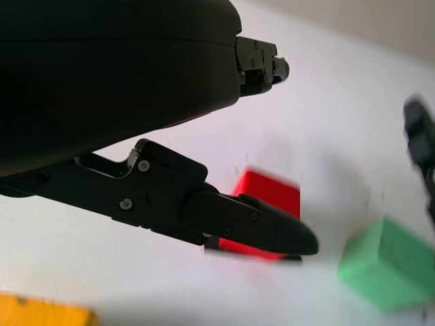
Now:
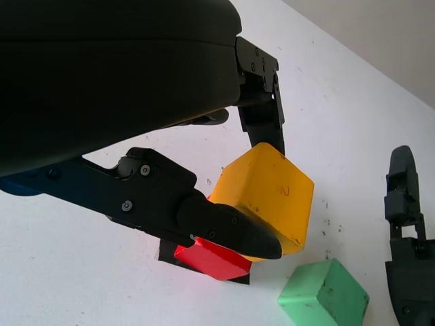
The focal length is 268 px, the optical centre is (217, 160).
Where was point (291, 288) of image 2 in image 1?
[348, 257]
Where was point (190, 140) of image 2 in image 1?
[211, 137]
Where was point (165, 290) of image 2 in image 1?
[217, 278]
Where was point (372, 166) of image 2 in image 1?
[398, 134]
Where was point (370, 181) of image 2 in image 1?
[400, 148]
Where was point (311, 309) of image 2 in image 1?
[374, 270]
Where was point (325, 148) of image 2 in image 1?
[345, 124]
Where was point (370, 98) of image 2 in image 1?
[376, 73]
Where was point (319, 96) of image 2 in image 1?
[324, 79]
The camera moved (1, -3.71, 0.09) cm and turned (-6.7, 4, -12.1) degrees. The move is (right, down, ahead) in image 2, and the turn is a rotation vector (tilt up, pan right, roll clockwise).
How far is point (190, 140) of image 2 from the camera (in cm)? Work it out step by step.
Same point in image 1: (211, 137)
Lens distortion: small
Without the rotation = (211, 137) rotated by (6.7, -4, 12.1) degrees = (200, 102)
Shift in y = 102 − 140 = -38 px
Pixels from centre = 102 − 160 = -58 px
Depth = (focal length × move down − pixels from centre × move ahead) / shift = (268 × (-3.71) − (-58) × 0.09) / (-38) = (-994.28 − (-5.22)) / (-38) = -989.06 / (-38) = 26.0 cm
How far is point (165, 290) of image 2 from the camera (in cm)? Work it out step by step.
Same point in image 1: (217, 278)
Lens distortion: small
Without the rotation = (217, 278) rotated by (6.7, -4, 12.1) degrees = (178, 239)
Shift in y = 239 − 290 = -51 px
Pixels from centre = 239 − 160 = 79 px
Depth = (focal length × move down − pixels from centre × move ahead) / shift = (268 × (-3.71) − 79 × 0.09) / (-51) = (-994.28 − 7.11) / (-51) = -1001.39 / (-51) = 19.6 cm
